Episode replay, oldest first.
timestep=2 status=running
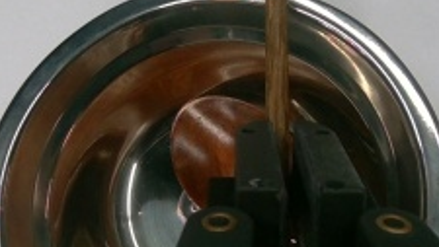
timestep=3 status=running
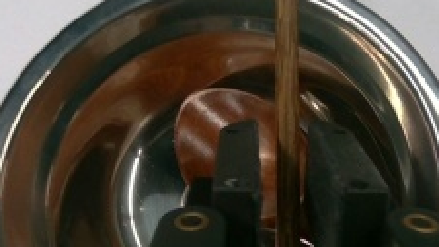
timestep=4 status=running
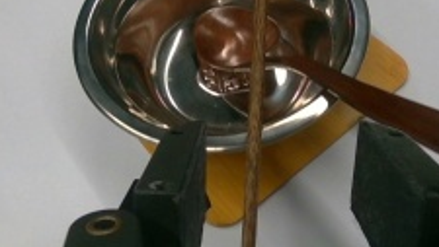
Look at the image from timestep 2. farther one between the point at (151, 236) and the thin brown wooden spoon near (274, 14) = point at (151, 236)
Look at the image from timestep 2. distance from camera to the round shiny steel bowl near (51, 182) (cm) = 14.4
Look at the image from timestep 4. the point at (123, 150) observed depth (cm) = 22.8
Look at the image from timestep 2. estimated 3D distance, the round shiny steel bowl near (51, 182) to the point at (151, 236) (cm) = 4.3
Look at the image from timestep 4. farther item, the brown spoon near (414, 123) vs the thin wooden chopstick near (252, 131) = thin wooden chopstick
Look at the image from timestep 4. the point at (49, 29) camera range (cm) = 27.3
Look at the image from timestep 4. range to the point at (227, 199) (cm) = 20.6
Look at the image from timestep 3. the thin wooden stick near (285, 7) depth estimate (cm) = 11.3
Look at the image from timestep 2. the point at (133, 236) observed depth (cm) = 16.2
